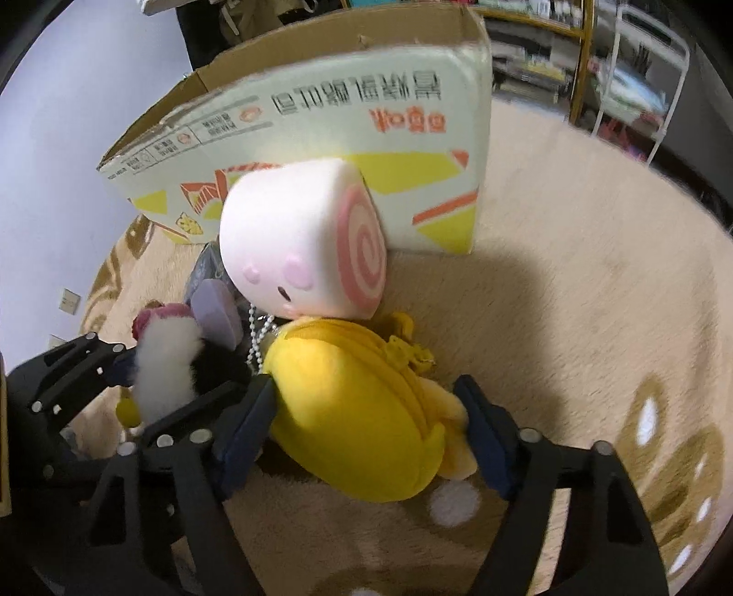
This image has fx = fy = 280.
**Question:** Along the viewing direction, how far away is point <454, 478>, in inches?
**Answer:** 3.8 in

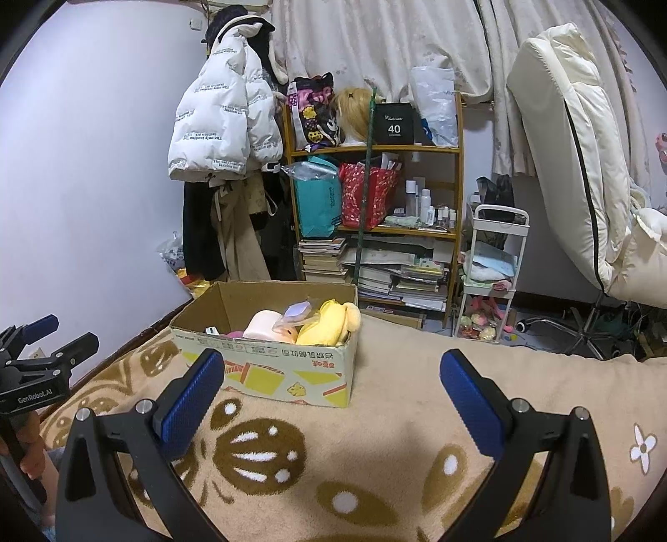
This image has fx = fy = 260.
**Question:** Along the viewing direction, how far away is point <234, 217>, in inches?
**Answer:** 41.9 in

